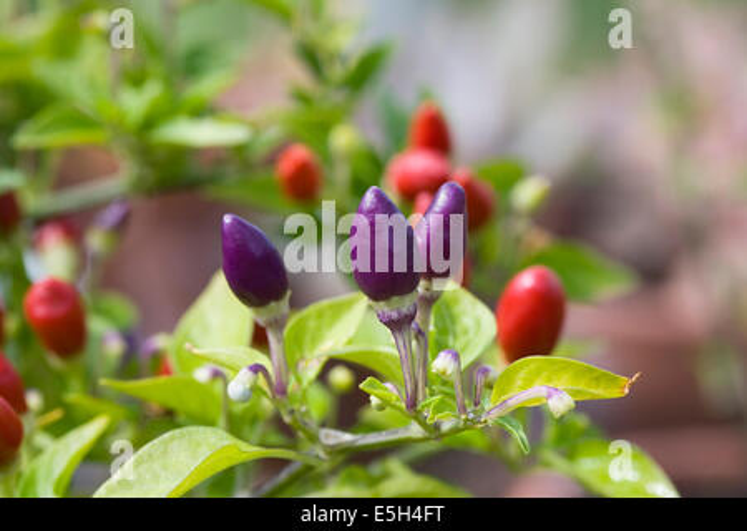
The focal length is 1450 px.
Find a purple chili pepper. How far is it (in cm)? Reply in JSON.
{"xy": [382, 249], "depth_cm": 26.9}
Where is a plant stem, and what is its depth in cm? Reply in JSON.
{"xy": [405, 362], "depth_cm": 28.1}
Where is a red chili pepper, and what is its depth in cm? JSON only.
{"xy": [530, 312], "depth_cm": 30.4}
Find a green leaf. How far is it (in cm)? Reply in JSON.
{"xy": [183, 463], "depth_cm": 27.7}
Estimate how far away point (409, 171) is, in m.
0.362
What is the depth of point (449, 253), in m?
0.283
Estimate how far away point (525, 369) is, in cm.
27.8
